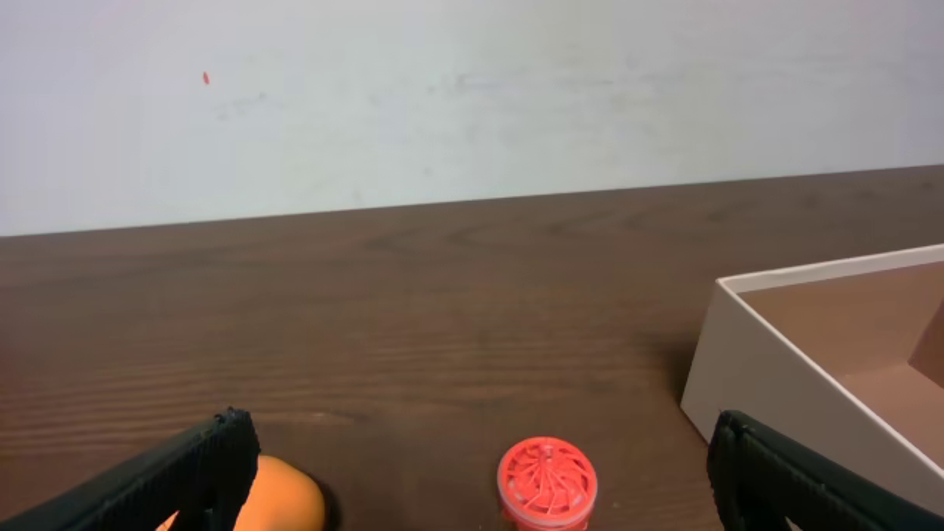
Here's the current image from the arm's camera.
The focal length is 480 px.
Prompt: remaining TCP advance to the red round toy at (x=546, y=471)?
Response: 10.7 centimeters.

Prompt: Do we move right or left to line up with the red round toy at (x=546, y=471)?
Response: Right.

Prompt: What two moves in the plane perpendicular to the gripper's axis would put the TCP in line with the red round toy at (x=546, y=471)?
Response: 3.7 centimeters right, 13.4 centimeters down.

